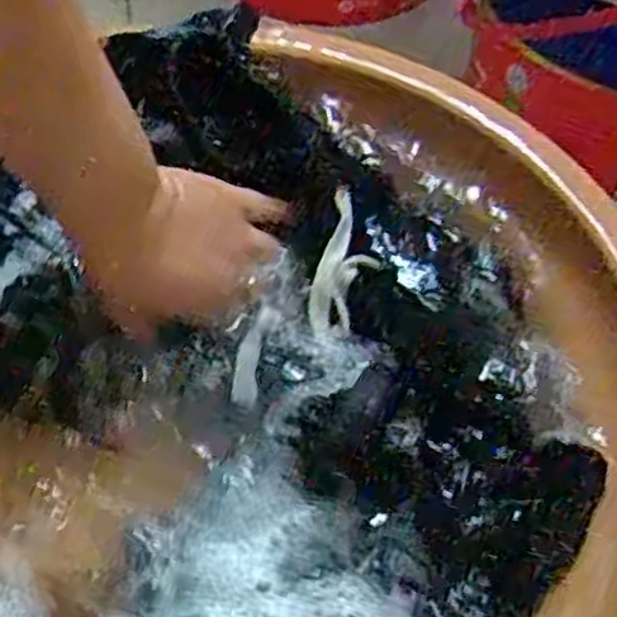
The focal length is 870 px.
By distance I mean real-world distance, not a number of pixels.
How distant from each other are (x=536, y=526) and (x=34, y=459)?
10.10 inches

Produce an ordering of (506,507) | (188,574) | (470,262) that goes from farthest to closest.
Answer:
1. (470,262)
2. (506,507)
3. (188,574)

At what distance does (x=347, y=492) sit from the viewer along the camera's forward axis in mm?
431

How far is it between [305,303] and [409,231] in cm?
8.4

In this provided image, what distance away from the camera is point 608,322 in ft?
1.59

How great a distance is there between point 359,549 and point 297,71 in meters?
0.29

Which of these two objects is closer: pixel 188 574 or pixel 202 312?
pixel 188 574

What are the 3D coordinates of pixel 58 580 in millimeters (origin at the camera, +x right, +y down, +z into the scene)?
(-121, 132, 405)

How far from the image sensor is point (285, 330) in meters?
0.46

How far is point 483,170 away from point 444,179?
2.3cm

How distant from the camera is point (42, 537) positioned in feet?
1.36

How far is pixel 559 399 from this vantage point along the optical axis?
459mm

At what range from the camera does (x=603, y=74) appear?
1.891 feet

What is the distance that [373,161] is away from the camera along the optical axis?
534mm

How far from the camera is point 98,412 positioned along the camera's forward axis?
44.6cm

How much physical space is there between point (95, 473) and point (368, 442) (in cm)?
13.9

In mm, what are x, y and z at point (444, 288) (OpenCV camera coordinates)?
(74, -11, 490)

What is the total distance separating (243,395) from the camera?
0.44 metres

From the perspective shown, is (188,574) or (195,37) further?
(195,37)

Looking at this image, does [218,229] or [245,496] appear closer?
[245,496]

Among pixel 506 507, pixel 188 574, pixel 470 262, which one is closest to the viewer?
pixel 188 574

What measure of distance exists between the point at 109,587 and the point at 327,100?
0.31 meters

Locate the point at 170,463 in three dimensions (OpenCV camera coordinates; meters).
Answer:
(-0.070, 0.078, 0.430)
